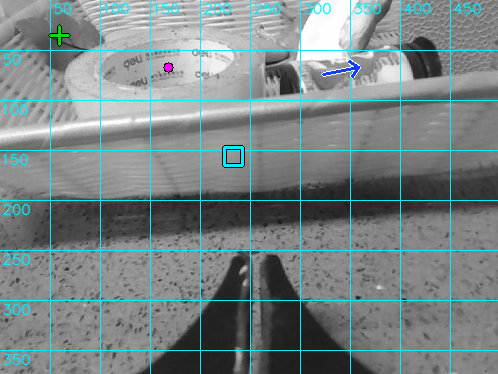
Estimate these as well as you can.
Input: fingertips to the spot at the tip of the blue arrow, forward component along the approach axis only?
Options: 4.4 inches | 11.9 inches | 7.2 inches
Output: 4.4 inches
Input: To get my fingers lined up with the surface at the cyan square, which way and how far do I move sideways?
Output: Left: 0.3 inches
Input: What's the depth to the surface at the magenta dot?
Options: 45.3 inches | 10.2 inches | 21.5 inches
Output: 10.2 inches
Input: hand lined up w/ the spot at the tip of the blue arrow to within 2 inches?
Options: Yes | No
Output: No
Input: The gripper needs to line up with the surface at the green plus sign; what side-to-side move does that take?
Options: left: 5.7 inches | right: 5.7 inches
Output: left: 5.7 inches
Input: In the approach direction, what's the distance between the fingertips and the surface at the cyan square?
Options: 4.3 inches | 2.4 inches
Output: 2.4 inches
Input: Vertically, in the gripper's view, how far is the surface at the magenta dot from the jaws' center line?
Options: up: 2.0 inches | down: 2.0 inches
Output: up: 2.0 inches
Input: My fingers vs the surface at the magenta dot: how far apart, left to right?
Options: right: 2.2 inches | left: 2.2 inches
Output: left: 2.2 inches
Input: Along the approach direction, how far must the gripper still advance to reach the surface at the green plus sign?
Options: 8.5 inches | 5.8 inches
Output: 8.5 inches
